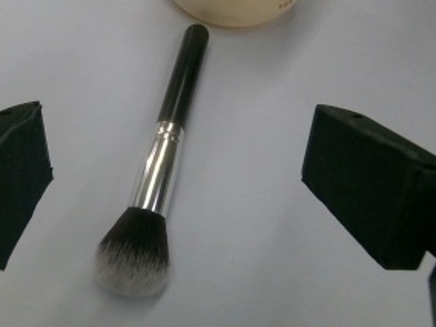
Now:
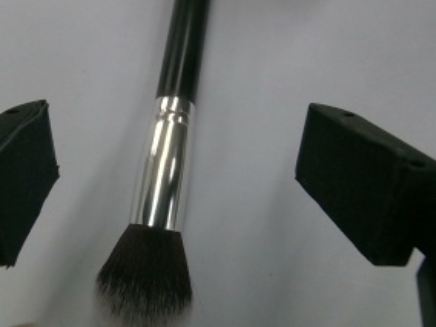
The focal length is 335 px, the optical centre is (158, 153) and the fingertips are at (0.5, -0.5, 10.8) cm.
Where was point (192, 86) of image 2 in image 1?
[184, 116]
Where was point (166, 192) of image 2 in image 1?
[158, 187]
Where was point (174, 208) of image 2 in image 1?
[162, 200]
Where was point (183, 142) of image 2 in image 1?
[173, 154]
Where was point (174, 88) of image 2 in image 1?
[170, 115]
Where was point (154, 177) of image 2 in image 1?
[150, 175]
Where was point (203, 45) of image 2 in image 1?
[195, 89]
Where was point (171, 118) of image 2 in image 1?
[166, 137]
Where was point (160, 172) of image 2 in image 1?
[155, 172]
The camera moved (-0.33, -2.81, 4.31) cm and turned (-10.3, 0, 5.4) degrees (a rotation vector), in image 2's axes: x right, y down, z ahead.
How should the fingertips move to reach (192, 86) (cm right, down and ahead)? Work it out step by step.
Same point in image 1: (184, 116)
Lens distortion: small
With the camera's turn undone = (184, 116) rotated by (10.3, 0, -5.4) degrees = (178, 51)
Shift in y = 51 - 86 = -35 px
Pixels from centre = 51 - 153 = -102 px
Depth = (focal length * move down - pixels from centre * move ahead) / shift = (335 * (-2.81) - (-102) * 4.31) / (-35) = (-941.35 - (-439.62)) / (-35) = -501.73 / (-35) = 14.3 cm
Right of the camera = (x - centre x) * depth / focal length = (192 - 158) * 14.3 / 335 = 1.5 cm
Down from the camera = (y - centre y) * depth / focal length = (86 - 153) * 14.3 / 335 = -2.9 cm
Offset = (right, down, depth) - fingertips = (1.5, -2.9, 14.3) - (0.5, -0.5, 10.8) = (1.0, -2.4, 3.5) cm
Between the fingers? no
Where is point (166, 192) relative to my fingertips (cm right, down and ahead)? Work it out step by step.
Same point in image 1: (158, 187)
Lens distortion: small
With the camera's turn undone = (158, 187) rotated by (10.3, 0, -5.4) degrees = (158, 127)
Shift in y = 127 - 192 = -65 px
Pixels from centre = 127 - 153 = -26 px
Depth = (focal length * move down - pixels from centre * move ahead) / shift = (335 * (-2.81) - (-26) * 4.31) / (-65) = (-941.35 - (-112.06)) / (-65) = -829.29 / (-65) = 12.8 cm
Right of the camera = (x - centre x) * depth / focal length = (166 - 158) * 12.8 / 335 = 0.3 cm
Down from the camera = (y - centre y) * depth / focal length = (192 - 153) * 12.8 / 335 = 1.5 cm
Offset = (right, down, depth) - fingertips = (0.3, 1.5, 12.8) - (0.5, -0.5, 10.8) = (-0.2, 2.0, 2.0) cm
Between the fingers? no
